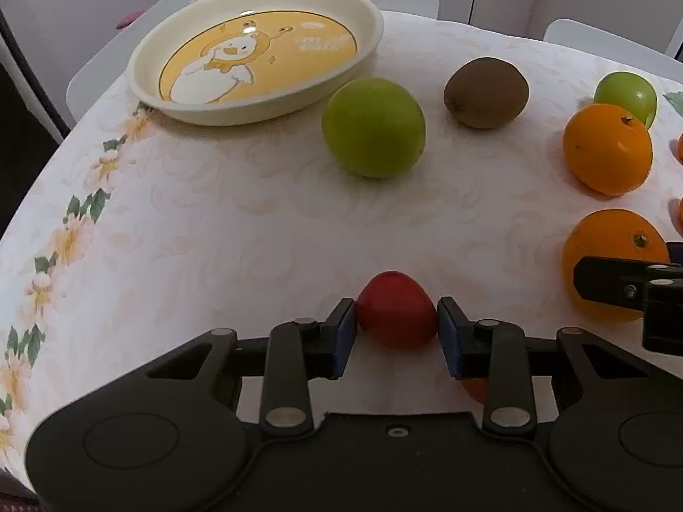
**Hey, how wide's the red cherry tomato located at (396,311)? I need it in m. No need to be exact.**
0.03

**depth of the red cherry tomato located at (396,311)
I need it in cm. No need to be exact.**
14

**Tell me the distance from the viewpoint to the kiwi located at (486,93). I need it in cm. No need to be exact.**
22

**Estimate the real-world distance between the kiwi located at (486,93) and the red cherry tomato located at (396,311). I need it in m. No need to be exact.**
0.15

